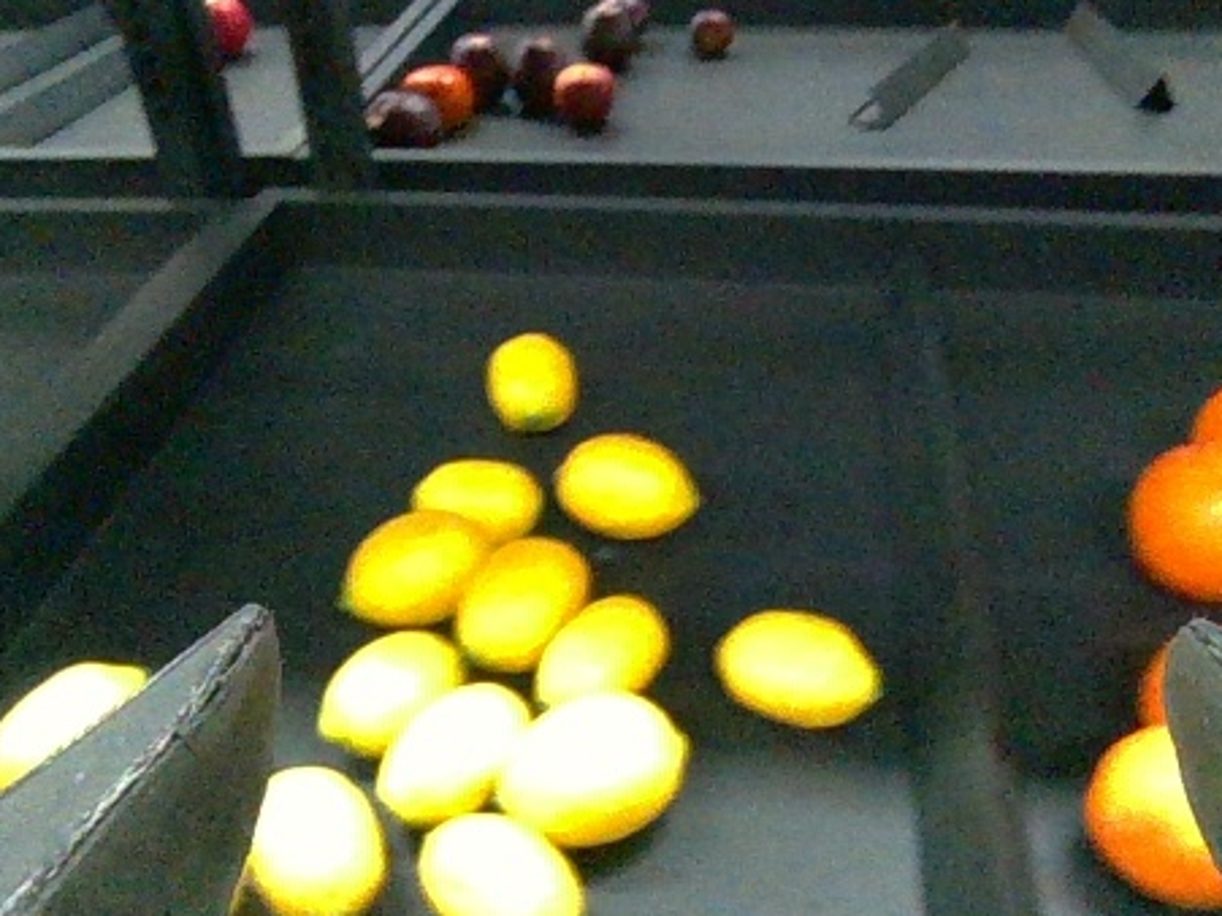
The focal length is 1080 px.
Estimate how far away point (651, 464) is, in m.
0.690
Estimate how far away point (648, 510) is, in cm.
67.6
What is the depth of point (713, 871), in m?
0.501
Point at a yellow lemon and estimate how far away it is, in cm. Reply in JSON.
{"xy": [621, 486], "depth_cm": 67.9}
